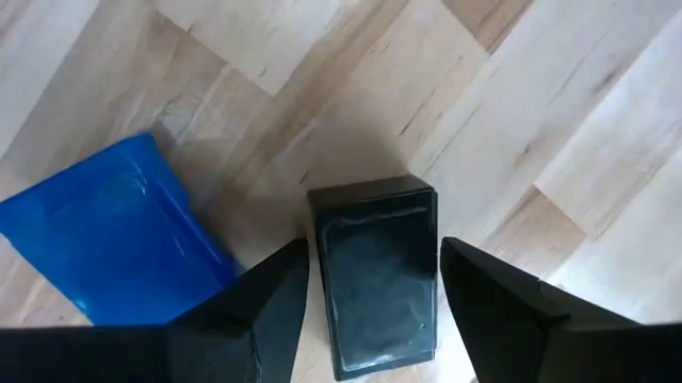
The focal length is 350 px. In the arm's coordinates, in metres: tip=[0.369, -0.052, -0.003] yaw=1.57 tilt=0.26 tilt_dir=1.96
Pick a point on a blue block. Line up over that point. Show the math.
Blue block: pixel (102, 228)
Going straight down, the gripper lands at: (380, 249)
Offset right in the image ≈ -0.070 m
Offset up in the image ≈ 0.019 m
Image right, in the arm's axes = (cos(yaw), sin(yaw)) = (cos(1.57), sin(1.57)) = (0.001, 1.000)
Image up, in the arm's axes = (-sin(yaw), cos(yaw)) = (-1.000, 0.001)
Move = offset right × image right + offset up × image up = -0.070 × (0.001, 1.000) + 0.019 × (-1.000, 0.001) = (-0.019, -0.070) m
Target = tip + move = (0.369, -0.052) + (-0.019, -0.070) = (0.350, -0.122) m
Length of the move = √((-0.019)² + (-0.070)²) = 0.073 m
Lined up to begin with (within 0.02 m)? 0.073 ≥ 0.02, so no
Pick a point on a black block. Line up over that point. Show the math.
Black block: pixel (375, 216)
Going straight down, the gripper lands at: (380, 249)
Offset right in the image ≈ -0.006 m
Offset up in the image ≈ 0.016 m
Image right, in the arm's axes = (cos(yaw), sin(yaw)) = (cos(1.57), sin(1.57)) = (0.001, 1.000)
Image up, in the arm's axes = (-sin(yaw), cos(yaw)) = (-1.000, 0.001)
Move = offset right × image right + offset up × image up = -0.006 × (0.001, 1.000) + 0.016 × (-1.000, 0.001) = (-0.016, -0.006) m
Target = tip + move = (0.369, -0.052) + (-0.016, -0.006) = (0.353, -0.058) m
Length of the move = √((-0.016)² + (-0.006)²) = 0.017 m
Lined up to begin with (within 0.02 m)? 0.017 < 0.02, so yes
